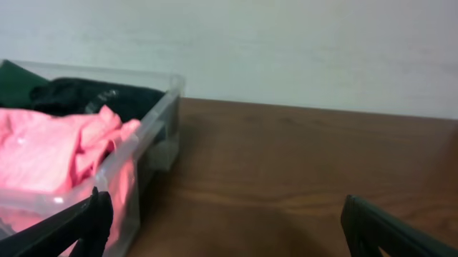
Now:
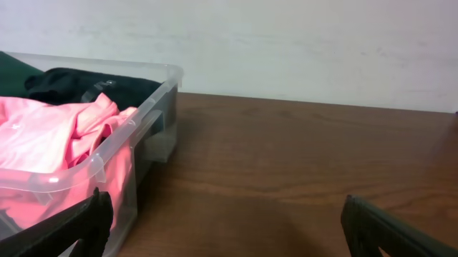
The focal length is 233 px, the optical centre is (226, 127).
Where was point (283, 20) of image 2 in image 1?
[285, 26]
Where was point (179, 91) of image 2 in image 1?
[181, 97]
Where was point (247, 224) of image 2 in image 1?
[249, 235]
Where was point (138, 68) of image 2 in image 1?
[141, 77]
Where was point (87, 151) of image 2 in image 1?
[91, 166]
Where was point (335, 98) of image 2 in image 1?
[337, 103]
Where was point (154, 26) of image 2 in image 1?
[157, 33]
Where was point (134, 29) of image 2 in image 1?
[137, 35]
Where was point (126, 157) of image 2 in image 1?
[129, 171]
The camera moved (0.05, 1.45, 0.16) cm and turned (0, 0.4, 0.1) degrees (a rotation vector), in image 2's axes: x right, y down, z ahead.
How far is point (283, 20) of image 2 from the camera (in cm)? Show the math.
In image 1: (285, 26)
Lens distortion: small
Without the rotation = (285, 26) rotated by (0, -0.4, -0.1) degrees = (283, 26)
Shift in y = 26 - 20 = 6 px, too small to triangulate
Depth ~ 52.8 cm
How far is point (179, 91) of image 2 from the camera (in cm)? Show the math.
In image 1: (181, 97)
Lens distortion: small
Without the rotation = (181, 97) rotated by (0, -0.4, -0.1) degrees = (179, 97)
Shift in y = 97 - 91 = 6 px, too small to triangulate
Depth ~ 63.3 cm
